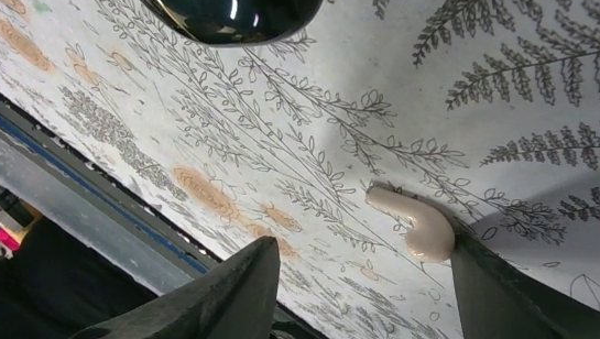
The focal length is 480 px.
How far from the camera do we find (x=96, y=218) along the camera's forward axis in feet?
1.751

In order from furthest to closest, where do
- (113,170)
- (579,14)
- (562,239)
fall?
(113,170) → (562,239) → (579,14)

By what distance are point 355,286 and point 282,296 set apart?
0.399ft

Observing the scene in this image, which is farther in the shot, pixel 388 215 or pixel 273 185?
pixel 273 185

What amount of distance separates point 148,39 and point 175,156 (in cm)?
8.4

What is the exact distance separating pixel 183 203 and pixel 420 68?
0.223 meters

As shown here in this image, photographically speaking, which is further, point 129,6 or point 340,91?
point 129,6

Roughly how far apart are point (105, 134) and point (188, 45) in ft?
0.483

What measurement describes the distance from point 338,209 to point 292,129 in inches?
1.62

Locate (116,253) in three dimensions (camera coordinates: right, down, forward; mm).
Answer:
(-261, 122, 723)

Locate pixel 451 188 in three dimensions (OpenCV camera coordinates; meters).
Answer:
(0.042, 0.005, 0.126)

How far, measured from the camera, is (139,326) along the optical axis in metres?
0.080

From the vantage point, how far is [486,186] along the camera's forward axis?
4.59 inches

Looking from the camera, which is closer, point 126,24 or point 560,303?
point 560,303

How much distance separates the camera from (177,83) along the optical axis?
176 mm

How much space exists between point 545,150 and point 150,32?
0.123 meters

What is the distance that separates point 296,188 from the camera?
0.608 feet

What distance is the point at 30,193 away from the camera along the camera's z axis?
0.703 meters

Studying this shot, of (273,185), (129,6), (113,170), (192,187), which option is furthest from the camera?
(113,170)

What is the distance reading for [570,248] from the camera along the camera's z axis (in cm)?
11.4

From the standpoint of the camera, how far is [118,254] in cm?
69.7

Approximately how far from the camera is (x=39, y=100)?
302 mm

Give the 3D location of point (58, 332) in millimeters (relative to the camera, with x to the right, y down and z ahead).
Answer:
(-489, 337, 1037)
